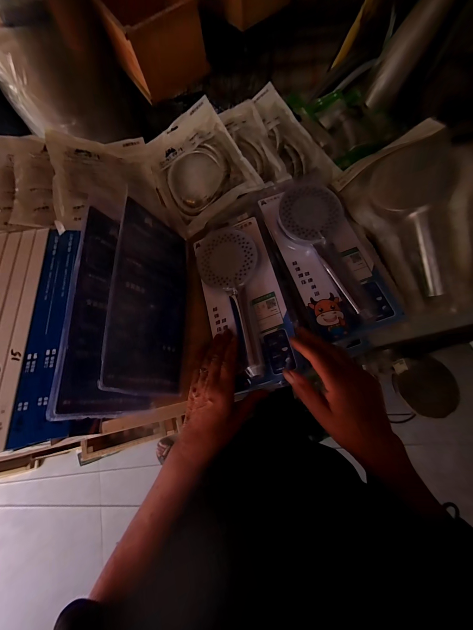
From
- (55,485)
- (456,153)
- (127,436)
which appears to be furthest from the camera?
(55,485)

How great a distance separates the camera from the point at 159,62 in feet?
3.792

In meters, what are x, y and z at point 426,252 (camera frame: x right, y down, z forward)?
(0.294, -0.097, 0.375)

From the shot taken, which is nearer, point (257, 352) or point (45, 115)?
point (257, 352)

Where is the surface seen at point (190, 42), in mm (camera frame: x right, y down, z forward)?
(-215, -1285, 1143)

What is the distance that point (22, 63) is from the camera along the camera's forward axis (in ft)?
3.765

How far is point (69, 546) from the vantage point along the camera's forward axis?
1.164m

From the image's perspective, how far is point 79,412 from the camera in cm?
27.5

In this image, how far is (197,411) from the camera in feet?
1.029

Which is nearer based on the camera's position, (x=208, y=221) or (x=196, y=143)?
(x=208, y=221)

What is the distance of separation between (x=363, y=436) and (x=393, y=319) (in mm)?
191

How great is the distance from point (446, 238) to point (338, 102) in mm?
402

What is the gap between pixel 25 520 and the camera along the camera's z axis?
46.46 inches

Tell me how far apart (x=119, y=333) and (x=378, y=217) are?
1.425 feet

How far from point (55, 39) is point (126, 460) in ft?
6.849

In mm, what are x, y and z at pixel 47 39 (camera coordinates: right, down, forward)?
(-871, -1271, 1119)

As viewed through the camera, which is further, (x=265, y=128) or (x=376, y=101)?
(x=376, y=101)

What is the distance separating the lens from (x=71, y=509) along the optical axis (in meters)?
1.210

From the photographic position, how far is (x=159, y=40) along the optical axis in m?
1.095

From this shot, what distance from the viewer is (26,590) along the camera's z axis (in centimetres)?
109.5

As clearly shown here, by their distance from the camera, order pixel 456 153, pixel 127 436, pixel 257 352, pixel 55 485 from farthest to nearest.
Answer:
pixel 55 485
pixel 127 436
pixel 456 153
pixel 257 352

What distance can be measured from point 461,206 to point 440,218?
0.173ft

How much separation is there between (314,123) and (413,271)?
399 millimetres
